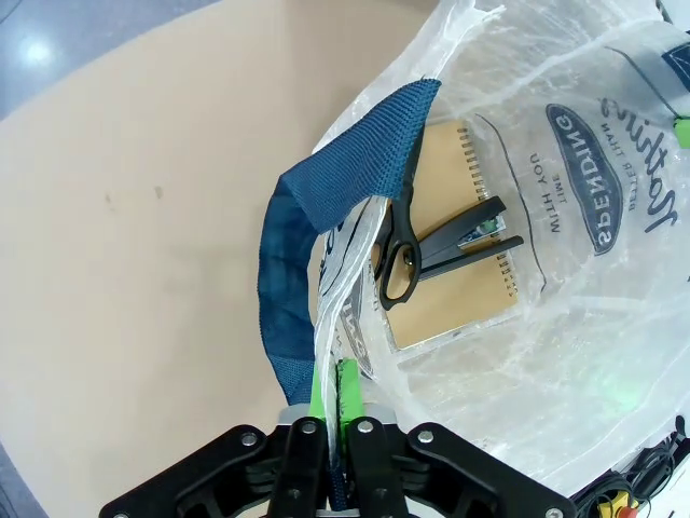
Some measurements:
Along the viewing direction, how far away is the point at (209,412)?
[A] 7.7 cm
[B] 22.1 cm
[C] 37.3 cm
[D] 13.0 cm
C
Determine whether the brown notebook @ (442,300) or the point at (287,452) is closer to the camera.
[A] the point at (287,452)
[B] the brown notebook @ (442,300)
A
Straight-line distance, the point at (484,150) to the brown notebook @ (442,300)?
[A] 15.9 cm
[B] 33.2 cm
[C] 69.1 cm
A
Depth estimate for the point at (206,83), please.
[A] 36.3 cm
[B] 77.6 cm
A
